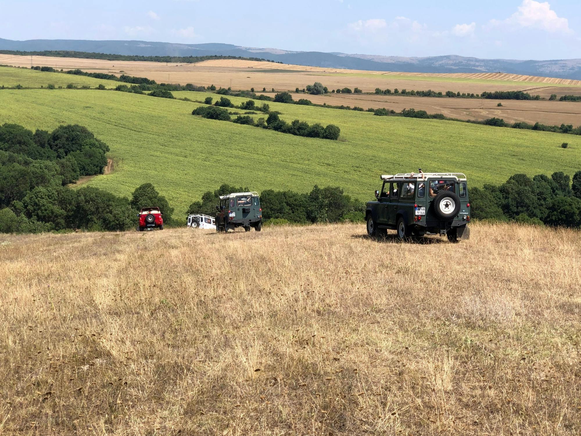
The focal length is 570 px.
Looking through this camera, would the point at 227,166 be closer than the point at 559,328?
No

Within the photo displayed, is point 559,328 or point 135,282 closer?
point 559,328

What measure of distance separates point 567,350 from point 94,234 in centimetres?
3252

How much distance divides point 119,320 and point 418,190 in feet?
38.3

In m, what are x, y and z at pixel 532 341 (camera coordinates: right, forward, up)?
(3.24, 7.68, -1.65)

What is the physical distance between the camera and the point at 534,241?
18125 mm

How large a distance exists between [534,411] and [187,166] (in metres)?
75.5

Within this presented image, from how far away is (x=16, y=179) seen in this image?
70250mm

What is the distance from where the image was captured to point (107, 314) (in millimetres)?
9969

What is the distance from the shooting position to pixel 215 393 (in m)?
6.26

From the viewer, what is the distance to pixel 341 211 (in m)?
60.9

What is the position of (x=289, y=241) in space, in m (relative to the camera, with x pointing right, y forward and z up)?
(-0.05, 19.94, -0.83)

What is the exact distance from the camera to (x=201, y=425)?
556 centimetres

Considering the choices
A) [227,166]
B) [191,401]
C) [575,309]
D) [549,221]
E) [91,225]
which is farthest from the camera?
[227,166]

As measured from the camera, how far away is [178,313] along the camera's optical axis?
32.2 feet

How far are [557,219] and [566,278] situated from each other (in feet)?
134

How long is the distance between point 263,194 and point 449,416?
55777 mm

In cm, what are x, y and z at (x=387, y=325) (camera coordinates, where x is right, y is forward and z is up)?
(145, 855, -161)

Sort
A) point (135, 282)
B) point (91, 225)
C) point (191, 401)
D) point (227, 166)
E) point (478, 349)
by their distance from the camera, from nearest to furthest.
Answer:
point (191, 401) → point (478, 349) → point (135, 282) → point (91, 225) → point (227, 166)

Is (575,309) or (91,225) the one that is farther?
(91,225)

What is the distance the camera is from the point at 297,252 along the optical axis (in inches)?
651

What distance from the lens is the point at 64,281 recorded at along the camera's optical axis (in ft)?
44.9

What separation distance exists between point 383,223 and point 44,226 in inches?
2003
